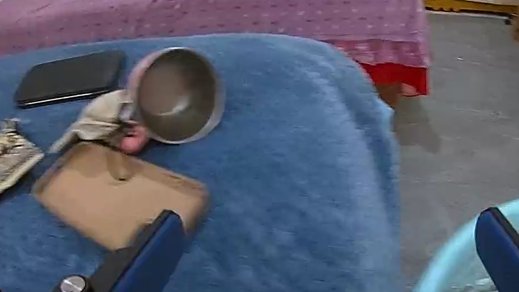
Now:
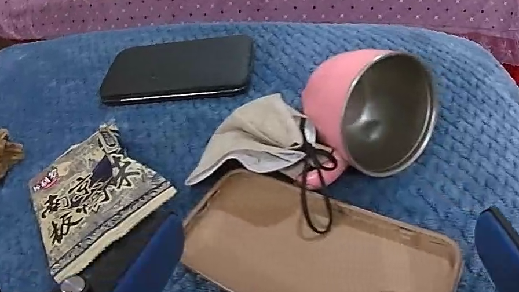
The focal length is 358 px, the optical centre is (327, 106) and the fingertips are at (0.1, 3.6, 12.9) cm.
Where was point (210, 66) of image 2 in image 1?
[89, 75]
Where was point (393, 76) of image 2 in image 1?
[180, 67]
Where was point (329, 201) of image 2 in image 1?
[132, 159]
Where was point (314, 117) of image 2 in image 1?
[132, 102]
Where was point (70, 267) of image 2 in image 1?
out of view
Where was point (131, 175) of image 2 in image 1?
[18, 146]
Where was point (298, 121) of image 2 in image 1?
[120, 105]
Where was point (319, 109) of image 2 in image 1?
[133, 96]
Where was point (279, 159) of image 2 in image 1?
[100, 130]
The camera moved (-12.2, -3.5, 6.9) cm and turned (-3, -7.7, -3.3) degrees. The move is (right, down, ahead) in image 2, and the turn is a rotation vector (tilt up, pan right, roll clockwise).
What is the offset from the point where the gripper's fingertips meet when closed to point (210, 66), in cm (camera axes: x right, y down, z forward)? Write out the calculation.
Same point in image 1: (89, 75)
Lens distortion: too large to triangulate
Depth ≈ 31.7 cm
Right of the camera ≈ -10.8 cm
Down from the camera ≈ -3.7 cm
From the fingertips = (right, down, depth) - fingertips = (-10.8, -3.7, 31.7) - (0.1, 3.6, 12.9) = (-10.9, -7.3, 18.8) cm
Would the fingertips close on that exact spot? no
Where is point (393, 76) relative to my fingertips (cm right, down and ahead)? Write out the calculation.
Same point in image 1: (180, 67)
Lens distortion: small
Without the rotation = (180, 67) rotated by (3, 7.7, 3.3) degrees = (236, 43)
Disparity in x = 236 - 393 = -157 px
Pixels from centre = 236 - 327 = -91 px
Depth = (focal length * move right - pixels from centre * move ahead) / disparity = (358 * (-12.2) - (-91) * 6.9) / (-157) = (-4367.6 - (-627.9)) / (-157) = -3739.7 / (-157) = 23.8 cm
Right of the camera = (x - centre x) * depth / focal length = (393 - 327) * 23.8 / 358 = 4.4 cm
Down from the camera = (y - centre y) * depth / focal length = (76 - 106) * 23.8 / 358 = -2.0 cm
From the fingertips = (right, down, depth) - fingertips = (4.4, -2.0, 23.8) - (0.1, 3.6, 12.9) = (4.3, -5.6, 10.9) cm
Would the fingertips close on that exact spot? no
